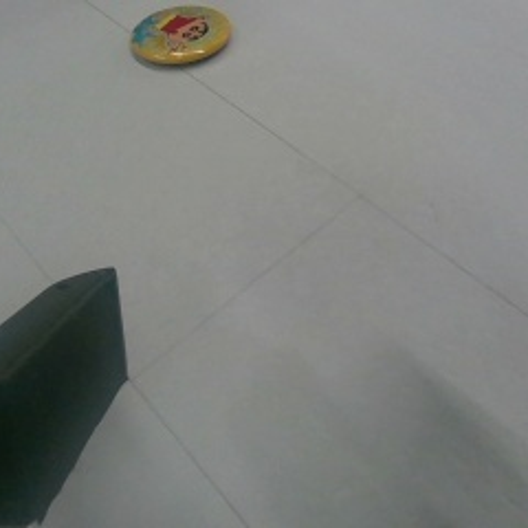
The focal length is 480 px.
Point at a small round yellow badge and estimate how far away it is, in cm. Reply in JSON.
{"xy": [181, 36], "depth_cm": 20.2}
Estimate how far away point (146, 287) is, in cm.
14.4
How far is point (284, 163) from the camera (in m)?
0.170
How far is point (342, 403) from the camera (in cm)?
12.4
